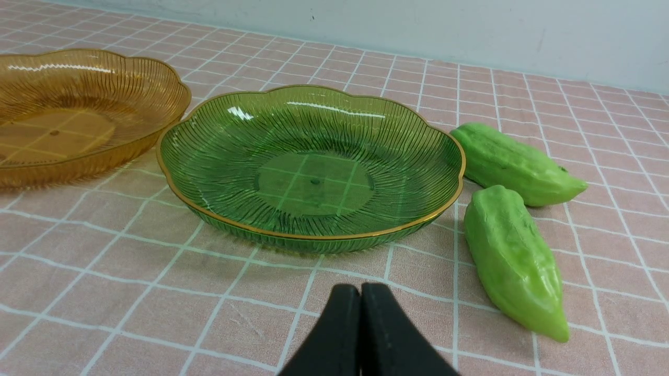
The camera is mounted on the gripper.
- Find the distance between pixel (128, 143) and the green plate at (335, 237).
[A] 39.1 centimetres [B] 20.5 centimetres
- B
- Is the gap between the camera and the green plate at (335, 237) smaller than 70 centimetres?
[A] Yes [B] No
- A
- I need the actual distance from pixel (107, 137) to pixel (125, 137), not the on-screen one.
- 1.7 centimetres
